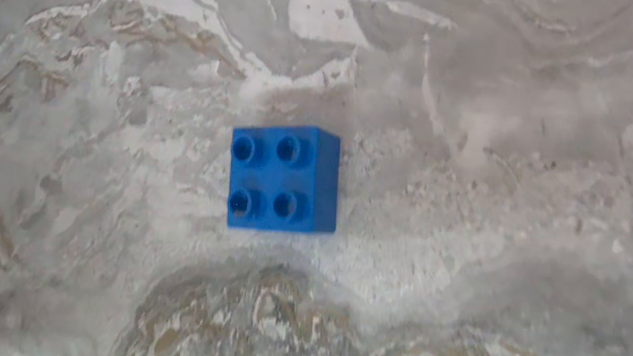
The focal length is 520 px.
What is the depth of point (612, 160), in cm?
14.7
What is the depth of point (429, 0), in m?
0.17
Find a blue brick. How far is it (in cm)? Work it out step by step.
Position in the image: (283, 183)
Opposite edges: (229, 176), (338, 181)
Size in the image = sqrt((338 - 229)**2 + (181 - 176)**2) = 109 px
Actual size ~ 3.7 cm
Distance = focal length * actual size / size in the image = 520 * 3.7 / 109 = 17.7 cm
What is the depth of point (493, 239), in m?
0.16
